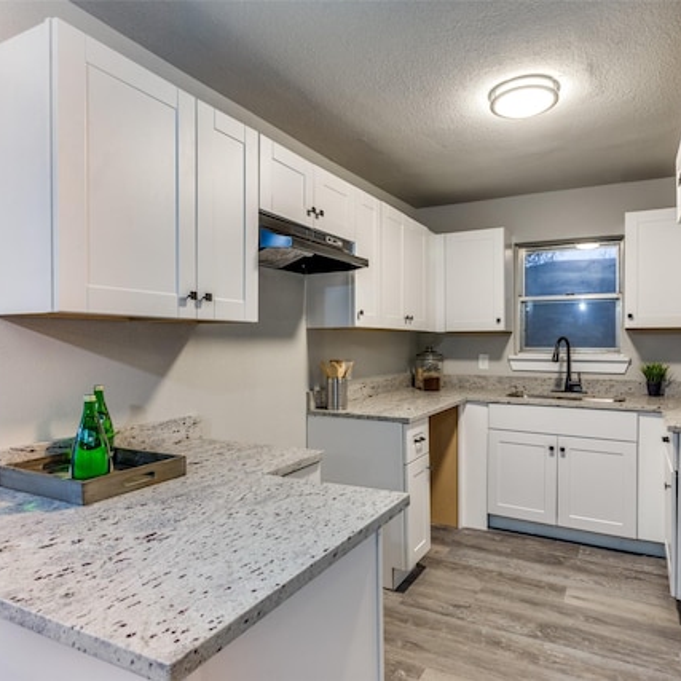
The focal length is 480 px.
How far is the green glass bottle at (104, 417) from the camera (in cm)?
143.3
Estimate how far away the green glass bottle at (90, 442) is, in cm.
131.5
